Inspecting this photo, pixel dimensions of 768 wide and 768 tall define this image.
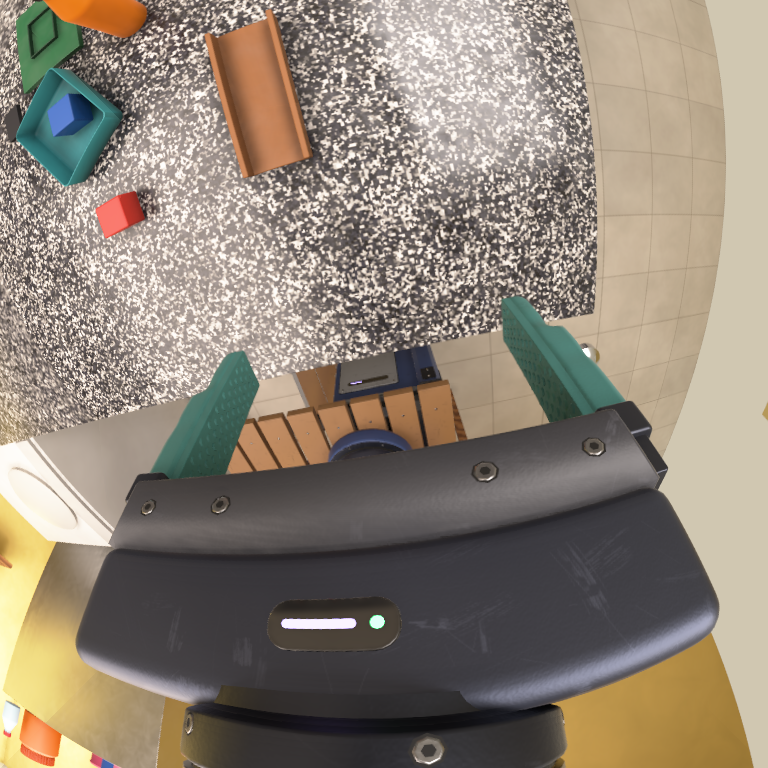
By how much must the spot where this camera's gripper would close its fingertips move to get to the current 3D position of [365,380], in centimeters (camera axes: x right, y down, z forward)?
(-3.8, 0.9, 69.4)

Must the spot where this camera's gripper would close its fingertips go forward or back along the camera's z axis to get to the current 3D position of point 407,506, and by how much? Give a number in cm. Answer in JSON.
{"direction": "back", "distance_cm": 9.5}

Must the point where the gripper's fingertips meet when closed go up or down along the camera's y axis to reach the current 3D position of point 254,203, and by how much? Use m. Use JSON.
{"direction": "up", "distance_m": 0.231}

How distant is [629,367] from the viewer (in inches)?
69.17

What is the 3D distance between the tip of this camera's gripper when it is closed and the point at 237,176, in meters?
0.42

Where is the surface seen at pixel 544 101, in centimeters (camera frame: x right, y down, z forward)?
(22.1, -39.0, 36.1)

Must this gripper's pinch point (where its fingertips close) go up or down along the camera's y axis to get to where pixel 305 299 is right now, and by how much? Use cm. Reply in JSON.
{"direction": "up", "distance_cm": 10.9}

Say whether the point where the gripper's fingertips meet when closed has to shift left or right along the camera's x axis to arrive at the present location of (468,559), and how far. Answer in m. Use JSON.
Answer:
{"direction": "right", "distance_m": 0.017}

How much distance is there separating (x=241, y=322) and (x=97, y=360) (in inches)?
13.29

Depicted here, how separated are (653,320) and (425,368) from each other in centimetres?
161.2

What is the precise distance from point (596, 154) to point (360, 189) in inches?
52.55

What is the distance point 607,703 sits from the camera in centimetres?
103.4

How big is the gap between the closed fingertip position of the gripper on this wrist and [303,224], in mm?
384

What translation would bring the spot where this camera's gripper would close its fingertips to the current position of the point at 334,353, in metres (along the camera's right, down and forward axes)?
(-0.075, -0.032, 0.431)

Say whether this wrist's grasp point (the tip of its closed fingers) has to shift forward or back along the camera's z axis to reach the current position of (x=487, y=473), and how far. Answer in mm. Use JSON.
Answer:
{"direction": "back", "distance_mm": 93}

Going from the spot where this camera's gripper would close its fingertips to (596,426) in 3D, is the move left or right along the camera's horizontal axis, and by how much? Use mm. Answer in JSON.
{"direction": "right", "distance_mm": 45}

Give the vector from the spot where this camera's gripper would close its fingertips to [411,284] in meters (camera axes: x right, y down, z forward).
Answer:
(0.045, -0.129, 0.370)

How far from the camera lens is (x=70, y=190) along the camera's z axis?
371mm

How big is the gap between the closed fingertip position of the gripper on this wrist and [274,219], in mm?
395

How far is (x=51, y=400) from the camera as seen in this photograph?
0.60 metres
